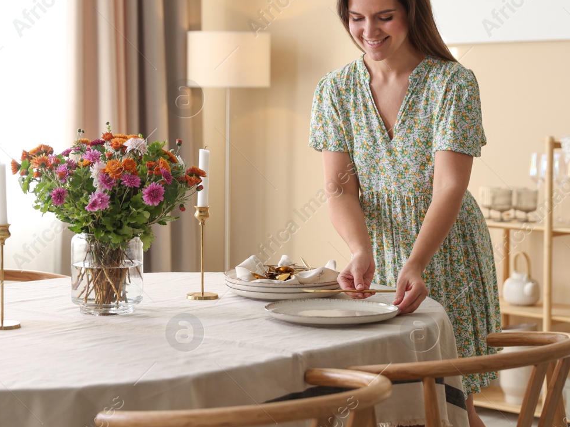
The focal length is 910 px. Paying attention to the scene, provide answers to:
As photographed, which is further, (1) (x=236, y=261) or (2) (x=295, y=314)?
(1) (x=236, y=261)

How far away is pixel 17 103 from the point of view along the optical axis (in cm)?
378

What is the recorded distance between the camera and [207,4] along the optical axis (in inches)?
189

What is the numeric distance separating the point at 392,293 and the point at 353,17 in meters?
0.66

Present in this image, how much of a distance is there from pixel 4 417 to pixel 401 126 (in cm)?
124

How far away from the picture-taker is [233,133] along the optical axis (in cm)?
484

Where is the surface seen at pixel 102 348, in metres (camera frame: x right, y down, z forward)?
(-0.31, 0.23, 1.54)

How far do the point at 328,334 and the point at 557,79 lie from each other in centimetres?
248

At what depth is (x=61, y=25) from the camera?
3.97 metres

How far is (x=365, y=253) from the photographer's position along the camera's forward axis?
213 centimetres

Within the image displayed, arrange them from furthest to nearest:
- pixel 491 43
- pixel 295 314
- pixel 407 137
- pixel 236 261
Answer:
pixel 236 261
pixel 491 43
pixel 407 137
pixel 295 314

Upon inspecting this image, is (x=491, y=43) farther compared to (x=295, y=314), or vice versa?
(x=491, y=43)

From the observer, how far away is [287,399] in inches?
58.5

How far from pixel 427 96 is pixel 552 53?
1825 mm

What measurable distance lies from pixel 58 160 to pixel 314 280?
0.59 meters

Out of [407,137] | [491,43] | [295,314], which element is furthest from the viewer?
[491,43]

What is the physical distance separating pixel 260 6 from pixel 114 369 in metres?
3.61

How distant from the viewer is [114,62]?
4.08 meters

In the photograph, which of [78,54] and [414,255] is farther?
[78,54]

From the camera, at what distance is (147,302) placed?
6.61ft

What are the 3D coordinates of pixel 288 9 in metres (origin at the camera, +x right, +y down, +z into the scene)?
(0.02, -1.03, 4.60)

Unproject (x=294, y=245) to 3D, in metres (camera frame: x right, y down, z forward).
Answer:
(0.05, 0.17, 4.75)

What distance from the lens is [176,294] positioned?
2.13 meters
